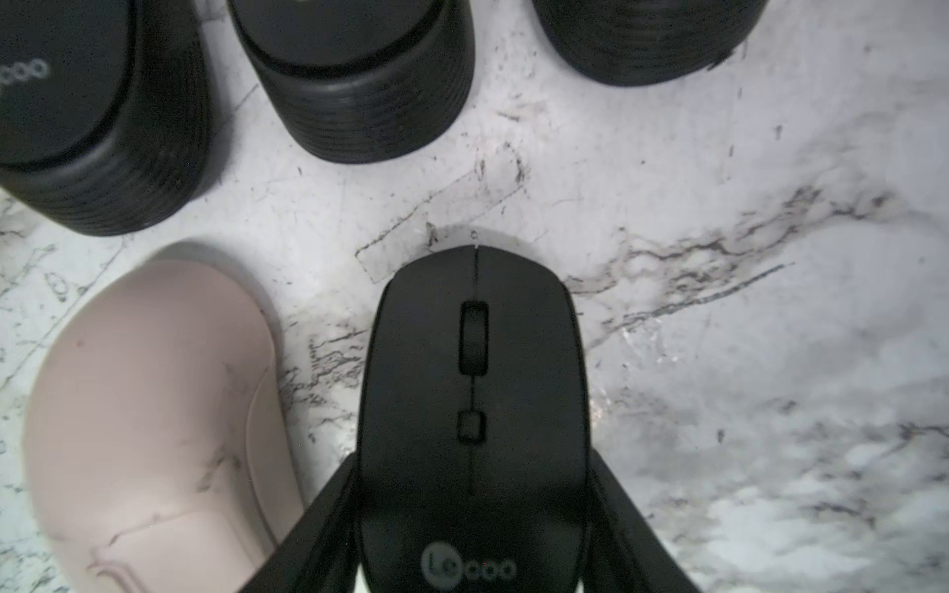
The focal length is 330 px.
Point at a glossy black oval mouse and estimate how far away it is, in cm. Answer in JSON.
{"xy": [472, 447], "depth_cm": 7.6}
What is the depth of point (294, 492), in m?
0.111
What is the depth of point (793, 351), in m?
0.102
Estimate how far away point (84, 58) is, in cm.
7.8
